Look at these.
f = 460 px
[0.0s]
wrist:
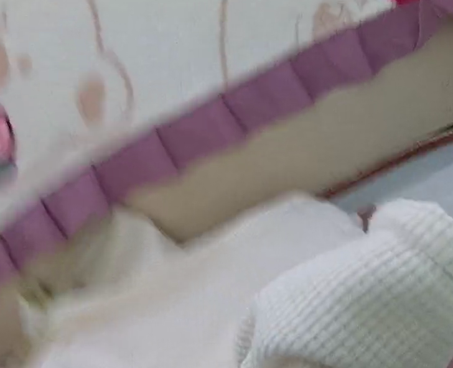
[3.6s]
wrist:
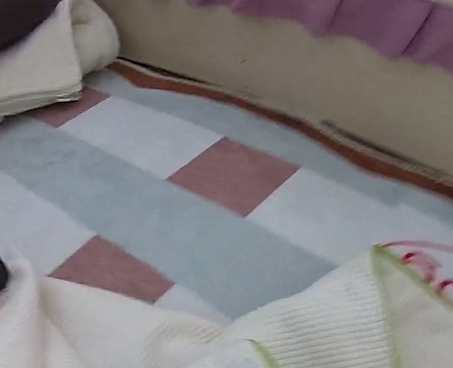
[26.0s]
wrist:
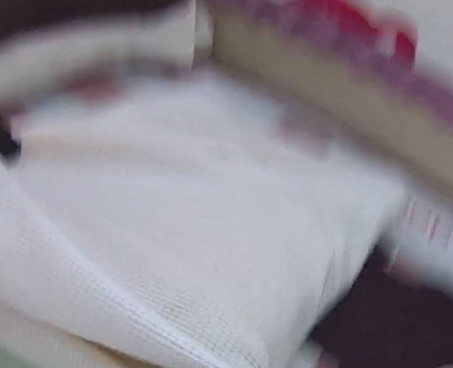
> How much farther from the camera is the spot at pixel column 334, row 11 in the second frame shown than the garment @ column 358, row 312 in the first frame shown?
21.9cm
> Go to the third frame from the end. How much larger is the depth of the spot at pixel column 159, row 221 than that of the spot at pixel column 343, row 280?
31.0cm
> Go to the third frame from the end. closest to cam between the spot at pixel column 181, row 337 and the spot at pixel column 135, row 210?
the spot at pixel column 181, row 337
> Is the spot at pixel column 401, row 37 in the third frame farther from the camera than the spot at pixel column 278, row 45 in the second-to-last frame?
yep
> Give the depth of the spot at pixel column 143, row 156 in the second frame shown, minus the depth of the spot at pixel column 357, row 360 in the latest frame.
5.0cm
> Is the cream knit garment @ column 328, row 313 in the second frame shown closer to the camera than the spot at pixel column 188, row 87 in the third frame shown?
yep
